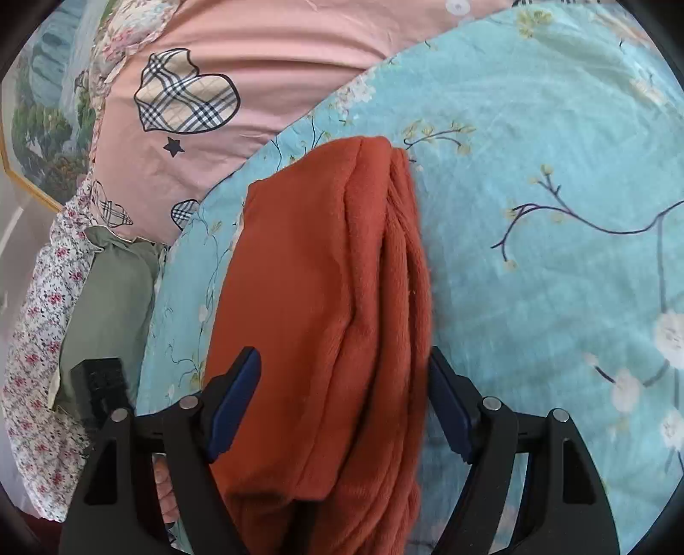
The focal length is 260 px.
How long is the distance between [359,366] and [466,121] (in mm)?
175

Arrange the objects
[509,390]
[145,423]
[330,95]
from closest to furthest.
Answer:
[145,423] < [509,390] < [330,95]

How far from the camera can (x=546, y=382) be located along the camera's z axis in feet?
0.26

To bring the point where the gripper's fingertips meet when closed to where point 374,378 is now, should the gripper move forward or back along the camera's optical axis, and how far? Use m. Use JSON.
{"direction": "back", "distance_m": 0.022}

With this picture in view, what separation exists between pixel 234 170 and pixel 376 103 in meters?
0.28

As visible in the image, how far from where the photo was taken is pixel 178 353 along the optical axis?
1.277 ft

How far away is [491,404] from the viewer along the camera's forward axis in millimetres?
69

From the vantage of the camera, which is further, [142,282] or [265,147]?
[142,282]

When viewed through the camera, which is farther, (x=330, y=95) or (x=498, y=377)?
(x=330, y=95)

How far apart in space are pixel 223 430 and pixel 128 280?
2.474ft

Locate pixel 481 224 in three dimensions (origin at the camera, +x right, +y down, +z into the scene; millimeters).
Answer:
(76, -32, 125)

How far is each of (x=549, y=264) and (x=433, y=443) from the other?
100 millimetres

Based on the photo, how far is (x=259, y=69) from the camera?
24.0cm

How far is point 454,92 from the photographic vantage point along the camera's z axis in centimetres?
16.7

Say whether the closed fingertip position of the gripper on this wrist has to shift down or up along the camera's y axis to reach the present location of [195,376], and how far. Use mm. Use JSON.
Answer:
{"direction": "down", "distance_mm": 97}

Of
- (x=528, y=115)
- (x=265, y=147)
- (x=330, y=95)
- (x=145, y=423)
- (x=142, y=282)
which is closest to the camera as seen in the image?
(x=145, y=423)

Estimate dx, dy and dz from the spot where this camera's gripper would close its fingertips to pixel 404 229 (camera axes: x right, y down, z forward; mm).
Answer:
(32, -64, 2)

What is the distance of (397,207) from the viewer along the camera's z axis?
14.0 cm

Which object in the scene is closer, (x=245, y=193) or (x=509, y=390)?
(x=509, y=390)

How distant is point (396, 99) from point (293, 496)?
1.046ft

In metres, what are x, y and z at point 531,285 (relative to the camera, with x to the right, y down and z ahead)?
(0.089, 0.001, 0.099)

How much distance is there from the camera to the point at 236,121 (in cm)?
31.1

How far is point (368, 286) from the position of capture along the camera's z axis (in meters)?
0.12

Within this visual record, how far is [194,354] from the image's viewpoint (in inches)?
13.56

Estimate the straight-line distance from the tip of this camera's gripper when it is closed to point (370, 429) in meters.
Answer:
0.04

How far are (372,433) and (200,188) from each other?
0.51 meters

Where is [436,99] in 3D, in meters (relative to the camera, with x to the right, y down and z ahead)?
(0.086, -0.163, 0.180)
